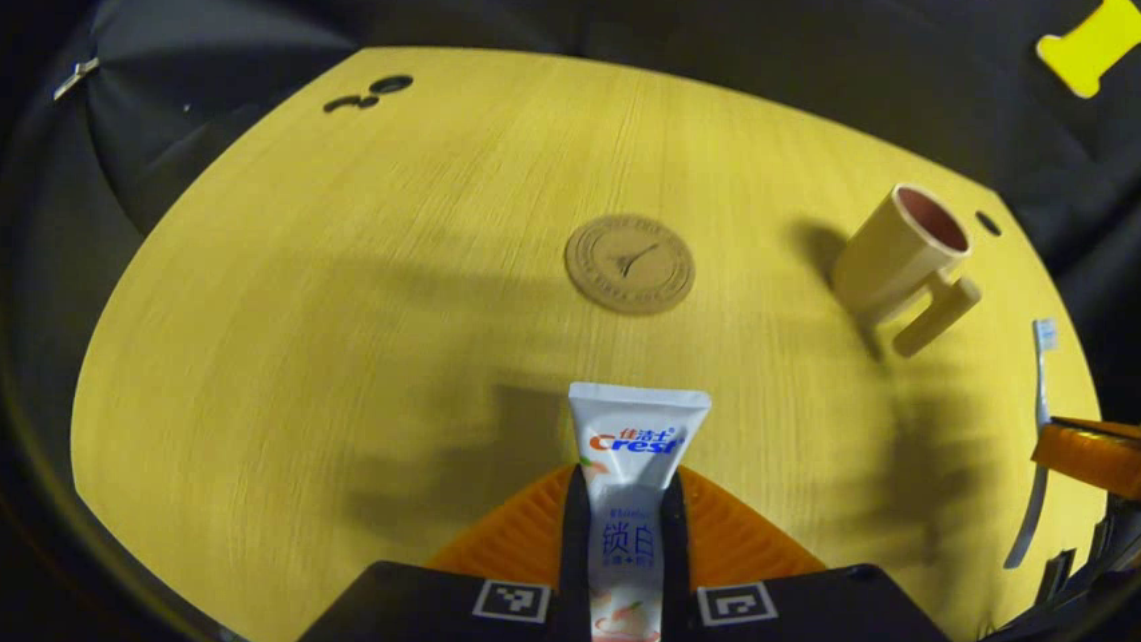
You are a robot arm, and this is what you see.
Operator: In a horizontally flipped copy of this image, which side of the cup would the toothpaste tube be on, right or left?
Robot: right
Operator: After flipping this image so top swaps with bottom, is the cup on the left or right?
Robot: right
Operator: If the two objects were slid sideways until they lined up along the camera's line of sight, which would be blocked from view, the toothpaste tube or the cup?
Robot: the cup
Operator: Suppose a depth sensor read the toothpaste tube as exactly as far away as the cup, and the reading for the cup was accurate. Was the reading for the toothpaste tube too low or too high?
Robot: too high
